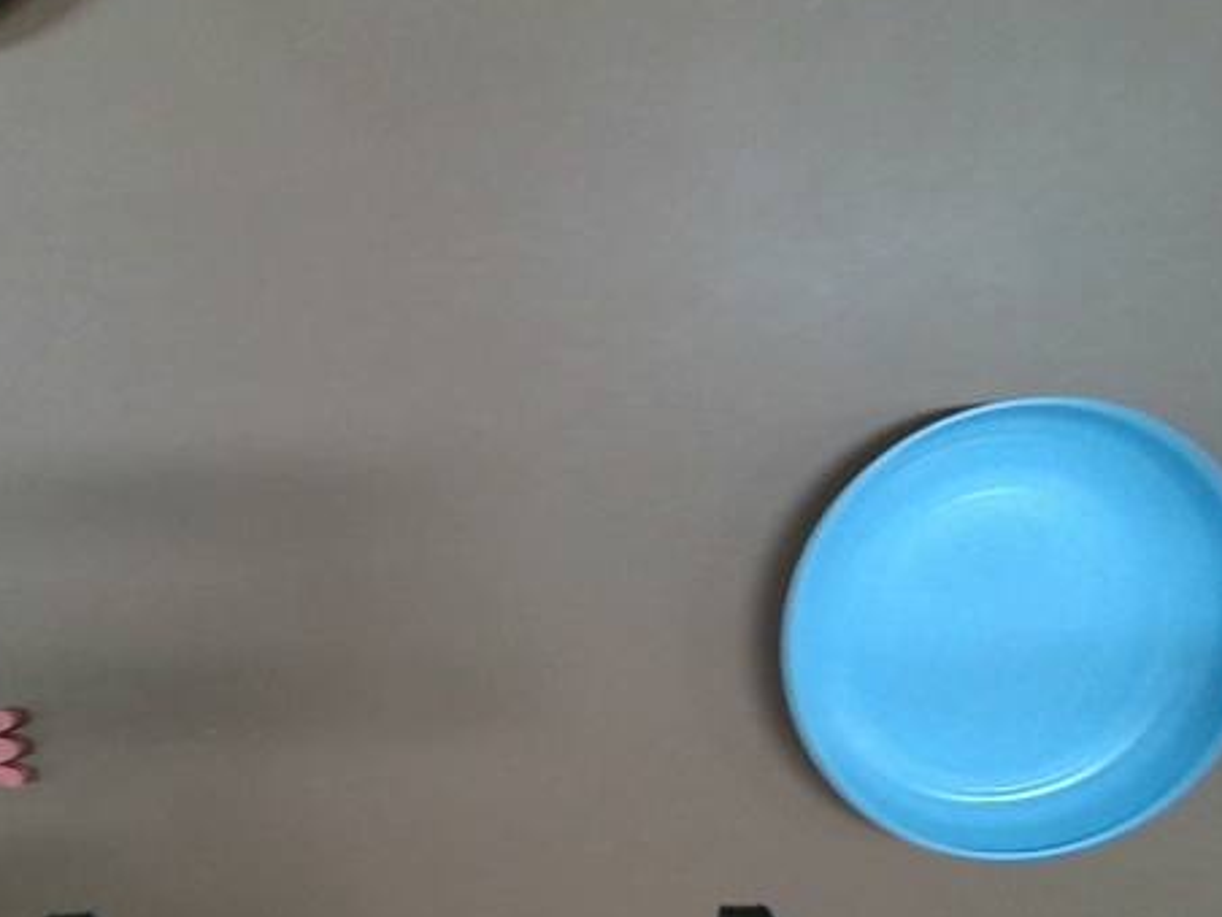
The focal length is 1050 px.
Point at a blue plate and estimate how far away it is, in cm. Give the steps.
Pixel: (1031, 612)
Endpoints: (1027, 401), (1027, 856)
Size in the image = 856 - 401 = 455 px
Real size ≈ 19.4 cm
Depth = focal length * real size / size in the image = 1050 * 19.4 / 455 = 44.8 cm
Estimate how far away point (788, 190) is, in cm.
42.5
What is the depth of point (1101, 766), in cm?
45.4
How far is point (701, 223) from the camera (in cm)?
42.8
